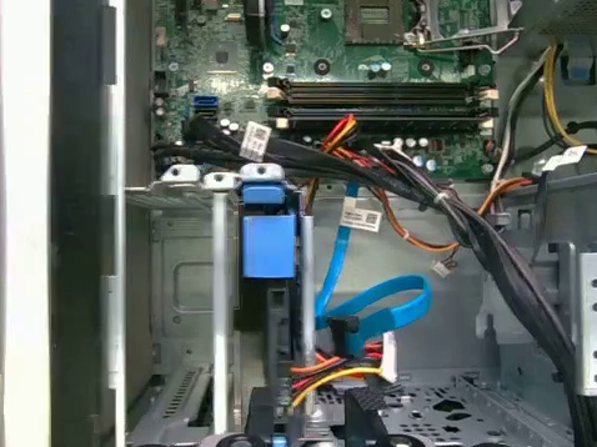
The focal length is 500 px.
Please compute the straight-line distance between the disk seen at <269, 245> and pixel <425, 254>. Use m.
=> 0.195
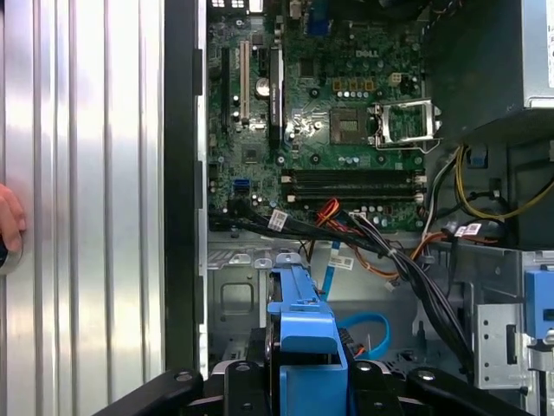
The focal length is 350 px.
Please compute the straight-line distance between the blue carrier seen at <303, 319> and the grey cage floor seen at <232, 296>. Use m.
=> 0.288
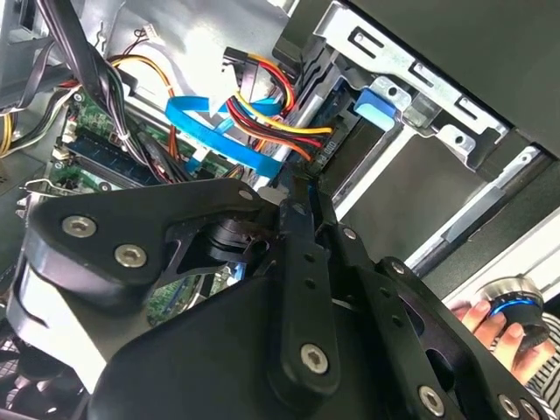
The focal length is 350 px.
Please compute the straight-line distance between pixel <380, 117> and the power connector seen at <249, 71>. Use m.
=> 0.061
